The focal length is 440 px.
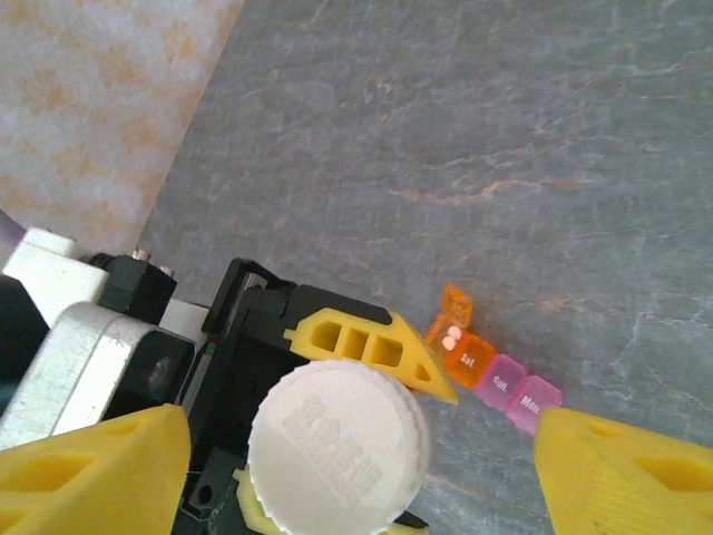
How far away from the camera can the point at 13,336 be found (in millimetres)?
114

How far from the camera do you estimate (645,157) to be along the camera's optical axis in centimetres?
33.3

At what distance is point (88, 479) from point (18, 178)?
0.65 m

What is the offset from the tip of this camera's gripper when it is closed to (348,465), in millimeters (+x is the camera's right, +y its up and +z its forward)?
(-3, -9, 3)

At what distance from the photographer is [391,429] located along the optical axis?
0.10 meters

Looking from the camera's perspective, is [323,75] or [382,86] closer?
[382,86]

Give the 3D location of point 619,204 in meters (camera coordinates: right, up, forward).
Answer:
(0.202, 0.046, 0.337)

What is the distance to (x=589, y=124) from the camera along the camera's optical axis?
0.36m

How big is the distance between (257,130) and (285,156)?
0.216 ft

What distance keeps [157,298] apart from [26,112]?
1.834 feet

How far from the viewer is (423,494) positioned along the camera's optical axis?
379mm

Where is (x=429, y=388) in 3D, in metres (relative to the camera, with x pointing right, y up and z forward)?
(0.024, -0.043, 0.151)

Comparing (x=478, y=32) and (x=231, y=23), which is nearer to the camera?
(x=478, y=32)

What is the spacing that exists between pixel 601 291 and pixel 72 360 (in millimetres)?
344

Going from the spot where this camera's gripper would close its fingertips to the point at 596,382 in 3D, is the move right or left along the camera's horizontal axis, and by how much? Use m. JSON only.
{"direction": "right", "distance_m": 0.178}

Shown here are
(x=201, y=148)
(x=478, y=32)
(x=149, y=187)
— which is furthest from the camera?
(x=149, y=187)

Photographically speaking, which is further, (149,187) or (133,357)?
(149,187)

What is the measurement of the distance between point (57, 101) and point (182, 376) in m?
0.58

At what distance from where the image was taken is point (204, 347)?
16.7cm

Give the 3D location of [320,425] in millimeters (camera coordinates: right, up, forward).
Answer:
(-9, -37, 99)

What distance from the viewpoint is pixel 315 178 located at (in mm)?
494

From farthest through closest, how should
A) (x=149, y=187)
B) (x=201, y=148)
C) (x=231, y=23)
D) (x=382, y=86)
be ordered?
(x=149, y=187), (x=231, y=23), (x=201, y=148), (x=382, y=86)

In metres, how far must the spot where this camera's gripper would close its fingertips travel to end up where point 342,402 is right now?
0.009

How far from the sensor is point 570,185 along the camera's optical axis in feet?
1.17

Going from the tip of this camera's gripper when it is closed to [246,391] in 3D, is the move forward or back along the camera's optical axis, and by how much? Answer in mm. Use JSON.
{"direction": "forward", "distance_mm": 71}

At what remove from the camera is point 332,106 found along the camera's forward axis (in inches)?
19.58

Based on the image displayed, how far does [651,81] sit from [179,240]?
55.5 centimetres
